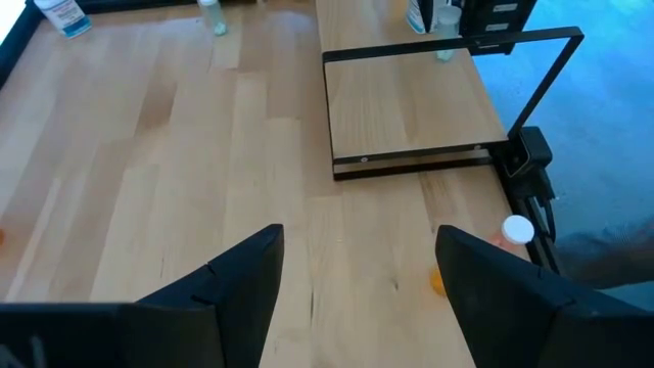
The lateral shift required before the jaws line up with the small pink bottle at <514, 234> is 15.6 centimeters to the right.
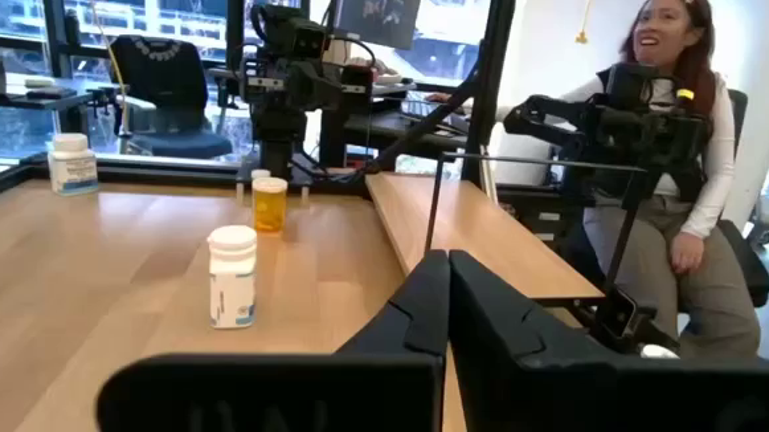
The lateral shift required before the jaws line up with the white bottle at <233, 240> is 16.3 centimeters to the left.
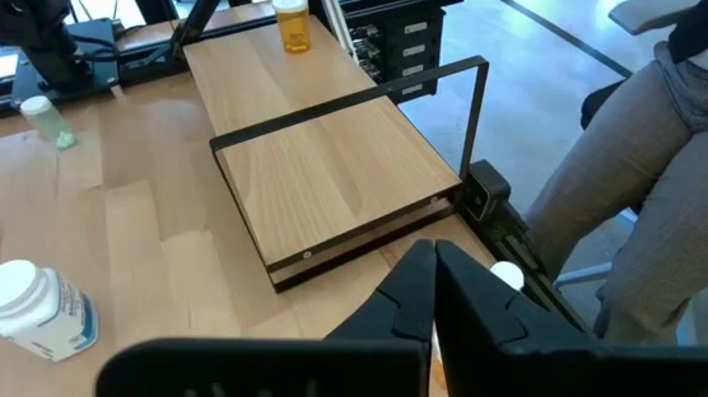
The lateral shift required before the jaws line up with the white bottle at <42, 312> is 26.8 centimeters to the left.
